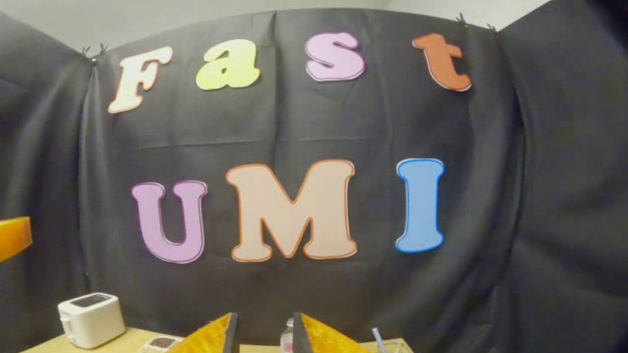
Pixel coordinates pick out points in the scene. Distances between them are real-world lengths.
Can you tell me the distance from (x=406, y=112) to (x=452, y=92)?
219mm

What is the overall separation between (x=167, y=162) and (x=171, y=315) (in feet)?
1.94

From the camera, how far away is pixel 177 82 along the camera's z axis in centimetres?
84.8

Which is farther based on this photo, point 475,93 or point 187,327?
point 475,93

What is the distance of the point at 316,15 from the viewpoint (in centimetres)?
89.3

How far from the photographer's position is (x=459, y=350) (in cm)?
70.7

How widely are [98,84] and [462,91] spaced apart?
1459 millimetres

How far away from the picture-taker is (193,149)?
791 millimetres

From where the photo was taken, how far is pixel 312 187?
768mm

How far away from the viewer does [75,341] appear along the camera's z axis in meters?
0.39

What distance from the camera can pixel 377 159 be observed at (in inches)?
30.82

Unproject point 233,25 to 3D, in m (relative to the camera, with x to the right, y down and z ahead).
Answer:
(-0.279, -0.698, 0.899)

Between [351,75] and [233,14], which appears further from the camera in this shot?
[233,14]

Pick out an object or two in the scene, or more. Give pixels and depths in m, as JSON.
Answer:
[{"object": "tabletop", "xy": [117, 352], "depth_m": 0.460}]

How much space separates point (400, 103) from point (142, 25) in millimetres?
1295

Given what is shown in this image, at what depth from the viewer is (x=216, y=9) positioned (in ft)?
3.23

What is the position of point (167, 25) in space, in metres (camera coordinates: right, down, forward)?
(-0.651, -0.874, 0.996)

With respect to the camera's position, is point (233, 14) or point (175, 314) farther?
point (233, 14)
